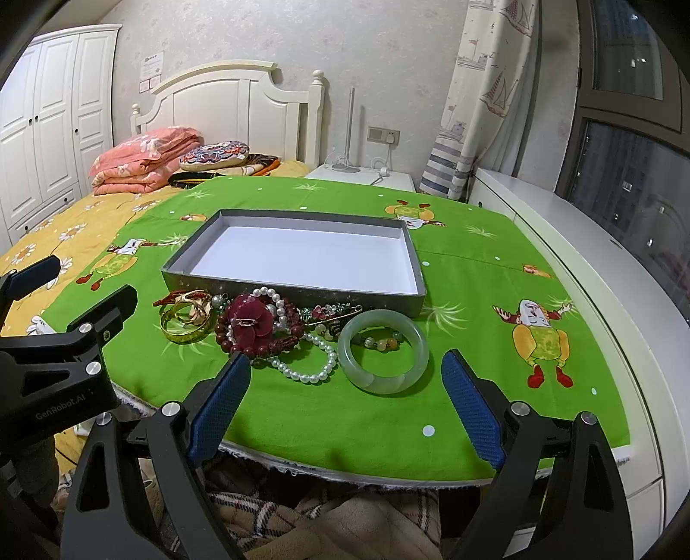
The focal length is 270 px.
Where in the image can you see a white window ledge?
(604, 276)

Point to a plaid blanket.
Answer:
(276,496)

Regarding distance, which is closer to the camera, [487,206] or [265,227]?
[265,227]

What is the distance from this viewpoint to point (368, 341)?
0.765ft

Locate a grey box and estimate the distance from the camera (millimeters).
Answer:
(298, 220), 388 millimeters

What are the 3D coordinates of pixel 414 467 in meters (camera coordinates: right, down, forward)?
(0.048, 0.131, 0.153)

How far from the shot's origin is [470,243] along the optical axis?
424mm

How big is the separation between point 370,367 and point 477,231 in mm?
386

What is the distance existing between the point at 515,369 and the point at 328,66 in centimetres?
155.0

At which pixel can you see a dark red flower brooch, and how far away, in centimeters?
(251, 320), 21.5 centimeters

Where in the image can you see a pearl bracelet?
(308, 373)

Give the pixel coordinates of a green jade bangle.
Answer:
(383, 351)

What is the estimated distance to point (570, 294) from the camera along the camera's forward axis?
33.1 cm

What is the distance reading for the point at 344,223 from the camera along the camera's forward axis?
0.388m

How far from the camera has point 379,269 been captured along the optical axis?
1.084ft

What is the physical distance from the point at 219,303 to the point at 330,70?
1444 millimetres

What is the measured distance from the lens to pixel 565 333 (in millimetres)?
261

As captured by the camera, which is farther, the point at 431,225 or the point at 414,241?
the point at 431,225

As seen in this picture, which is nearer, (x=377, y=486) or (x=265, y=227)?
(x=377, y=486)

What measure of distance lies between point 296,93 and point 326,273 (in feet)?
4.445

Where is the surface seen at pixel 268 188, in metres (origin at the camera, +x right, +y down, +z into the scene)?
(-0.178, -0.217, 0.554)

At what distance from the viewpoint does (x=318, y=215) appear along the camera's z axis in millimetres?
384

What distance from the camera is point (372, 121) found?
1.250 meters
